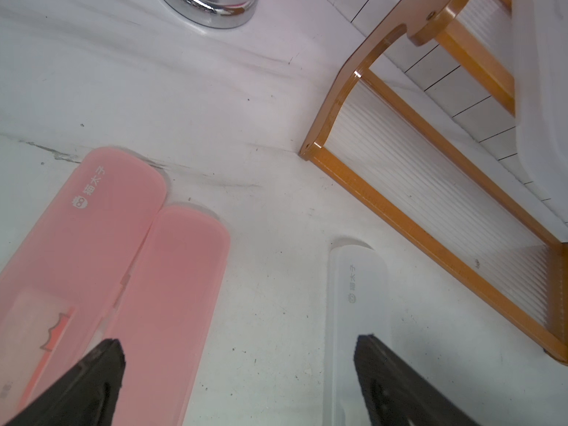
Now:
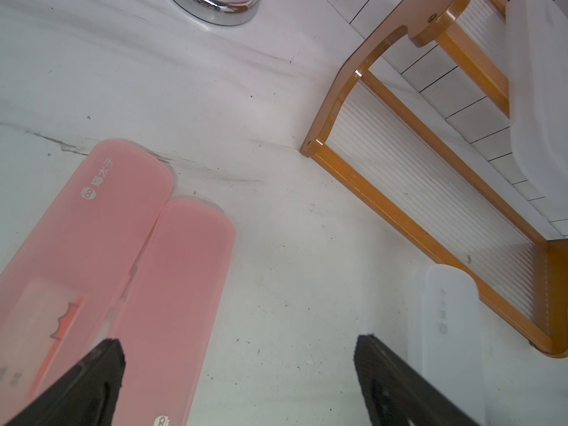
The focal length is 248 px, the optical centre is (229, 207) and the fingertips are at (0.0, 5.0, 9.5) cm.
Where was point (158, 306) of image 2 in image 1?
[151, 315]
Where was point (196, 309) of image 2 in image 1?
[190, 318]
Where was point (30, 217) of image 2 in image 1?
[22, 226]
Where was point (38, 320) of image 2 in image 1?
[29, 331]
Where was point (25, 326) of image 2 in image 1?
[15, 337]
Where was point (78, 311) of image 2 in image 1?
[69, 321]
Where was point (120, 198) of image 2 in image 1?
[113, 206]
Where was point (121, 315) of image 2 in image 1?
[114, 323]
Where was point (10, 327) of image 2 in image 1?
[0, 339]
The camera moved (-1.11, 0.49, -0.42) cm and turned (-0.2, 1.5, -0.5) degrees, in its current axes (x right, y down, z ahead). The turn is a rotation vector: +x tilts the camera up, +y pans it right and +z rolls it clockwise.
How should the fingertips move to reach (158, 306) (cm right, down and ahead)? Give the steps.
Match in image 1: (151, 315)
Lens distortion: small
Without the rotation = (151, 315) rotated by (0.2, -1.5, 0.5) degrees = (143, 314)
Parallax in x = 143 - 158 = -15 px
Pixels from centre = 143 - 229 = -86 px
Depth = (focal length * move right - pixels from centre * move ahead) / parallax = (248 * (-1.11) - (-86) * (-0.42)) / (-15) = (-275.28 - 36.12) / (-15) = -311.4 / (-15) = 20.8 cm
Right of the camera ~ -5.9 cm
Down from the camera ~ 7.8 cm
Offset = (right, down, depth) - fingertips = (-5.9, 7.8, 20.8) - (0.0, 5.0, 9.5) = (-5.9, 2.8, 11.3) cm
Between the fingers? no
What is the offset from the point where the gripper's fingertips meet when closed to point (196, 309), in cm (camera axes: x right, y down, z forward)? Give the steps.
Match in image 1: (190, 318)
Lens distortion: small
Without the rotation = (190, 318) rotated by (0.2, -1.5, 0.5) degrees = (182, 317)
Parallax in x = 182 - 196 = -14 px
Pixels from centre = 182 - 229 = -47 px
Depth = (focal length * move right - pixels from centre * move ahead) / parallax = (248 * (-1.11) - (-47) * (-0.42)) / (-14) = (-275.28 - 19.74) / (-14) = -295.02 / (-14) = 21.1 cm
Right of the camera ~ -2.8 cm
Down from the camera ~ 8.2 cm
Offset = (right, down, depth) - fingertips = (-2.8, 8.2, 21.1) - (0.0, 5.0, 9.5) = (-2.8, 3.2, 11.6) cm
Between the fingers? no
